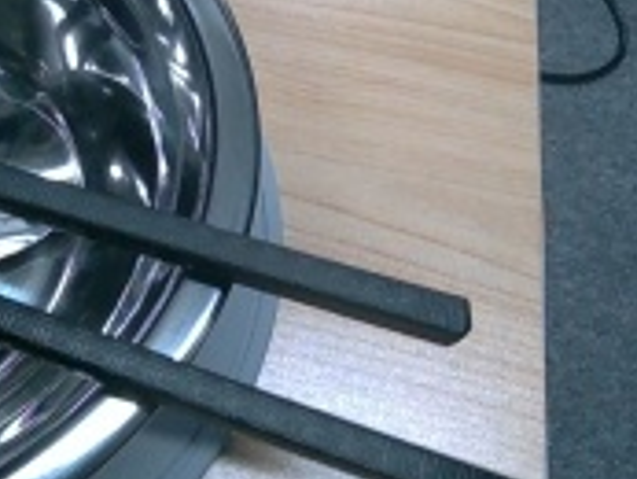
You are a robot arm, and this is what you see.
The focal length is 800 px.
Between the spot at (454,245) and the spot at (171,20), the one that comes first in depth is the spot at (171,20).
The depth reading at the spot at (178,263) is 4.4 in.
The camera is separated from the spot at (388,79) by 7.9 in.
